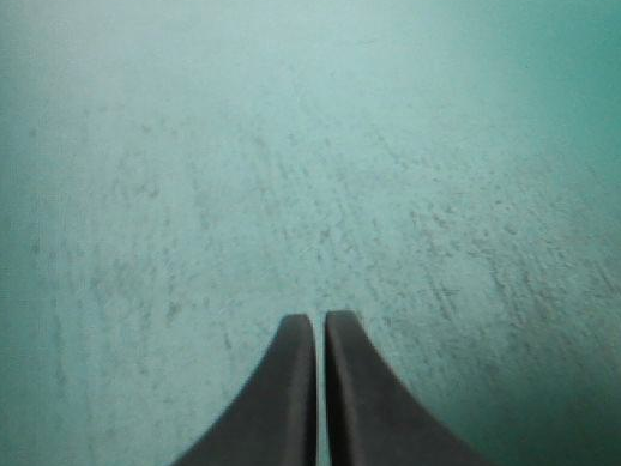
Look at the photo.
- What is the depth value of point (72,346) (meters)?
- The depth is 0.277 meters.
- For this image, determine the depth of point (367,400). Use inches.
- Around 3.3 inches.
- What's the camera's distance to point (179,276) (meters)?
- About 0.314 meters.
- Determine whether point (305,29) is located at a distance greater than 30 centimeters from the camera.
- yes
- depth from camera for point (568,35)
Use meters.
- Close to 0.572 meters.
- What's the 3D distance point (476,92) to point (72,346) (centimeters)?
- approx 36.2 centimeters
